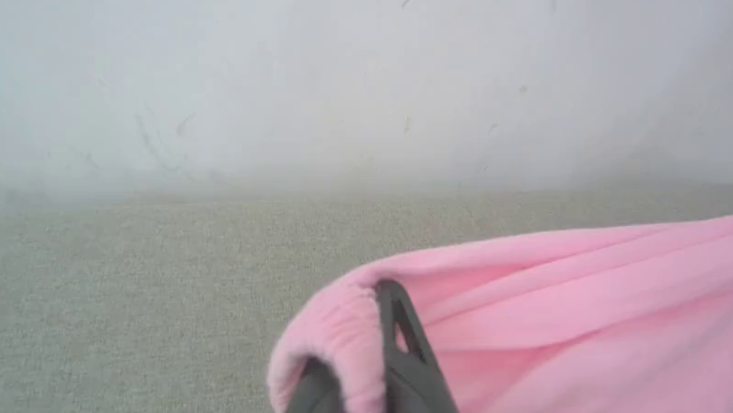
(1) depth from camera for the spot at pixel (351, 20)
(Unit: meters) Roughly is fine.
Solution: 0.41 meters.
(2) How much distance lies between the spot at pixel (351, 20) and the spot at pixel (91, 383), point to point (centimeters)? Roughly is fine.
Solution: 33 centimeters.
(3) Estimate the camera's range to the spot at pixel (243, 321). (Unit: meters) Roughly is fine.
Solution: 0.28 meters.
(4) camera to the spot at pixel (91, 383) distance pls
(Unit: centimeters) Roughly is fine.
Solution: 24 centimeters.
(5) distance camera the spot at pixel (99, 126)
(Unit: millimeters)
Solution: 450 millimeters.
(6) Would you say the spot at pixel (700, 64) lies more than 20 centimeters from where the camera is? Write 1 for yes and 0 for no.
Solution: 1
